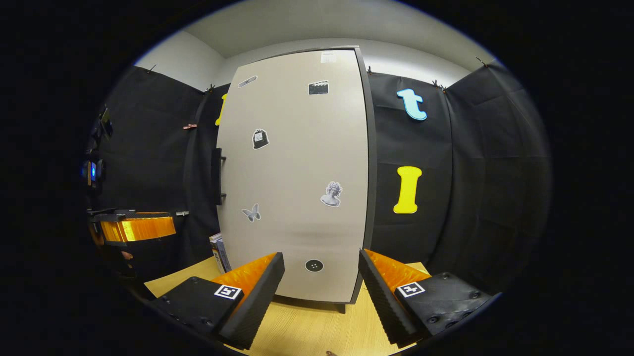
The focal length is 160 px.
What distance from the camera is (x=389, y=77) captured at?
0.797m

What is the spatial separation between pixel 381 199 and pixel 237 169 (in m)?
0.736

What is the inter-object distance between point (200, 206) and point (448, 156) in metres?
1.619

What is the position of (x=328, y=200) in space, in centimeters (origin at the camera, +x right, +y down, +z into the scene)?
(1.7, 3.3, 25.2)

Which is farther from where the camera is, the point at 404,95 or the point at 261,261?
the point at 404,95

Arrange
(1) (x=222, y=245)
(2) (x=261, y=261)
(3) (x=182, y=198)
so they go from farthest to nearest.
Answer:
(3) (x=182, y=198) → (1) (x=222, y=245) → (2) (x=261, y=261)

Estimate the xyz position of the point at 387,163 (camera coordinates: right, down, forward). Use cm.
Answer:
(37.9, -11.5, 80.2)

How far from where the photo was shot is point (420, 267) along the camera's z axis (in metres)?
0.556

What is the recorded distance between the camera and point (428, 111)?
758 millimetres

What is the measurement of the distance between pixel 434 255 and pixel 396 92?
4.174 feet

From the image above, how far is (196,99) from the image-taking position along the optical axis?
81.2 cm

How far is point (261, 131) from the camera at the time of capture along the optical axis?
11.14 inches

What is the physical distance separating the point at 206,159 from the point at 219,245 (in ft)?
2.122

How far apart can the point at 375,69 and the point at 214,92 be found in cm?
124.9

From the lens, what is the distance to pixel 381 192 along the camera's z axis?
2.658 feet

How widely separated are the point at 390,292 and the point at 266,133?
31.5cm

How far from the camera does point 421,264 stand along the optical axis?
1.890ft

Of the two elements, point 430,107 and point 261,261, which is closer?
point 261,261

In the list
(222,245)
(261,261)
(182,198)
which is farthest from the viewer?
(182,198)

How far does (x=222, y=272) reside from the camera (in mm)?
470

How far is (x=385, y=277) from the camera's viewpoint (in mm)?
86

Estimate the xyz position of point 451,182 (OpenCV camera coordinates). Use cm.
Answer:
(84.9, 0.2, 74.2)

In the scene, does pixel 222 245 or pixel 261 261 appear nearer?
pixel 261 261
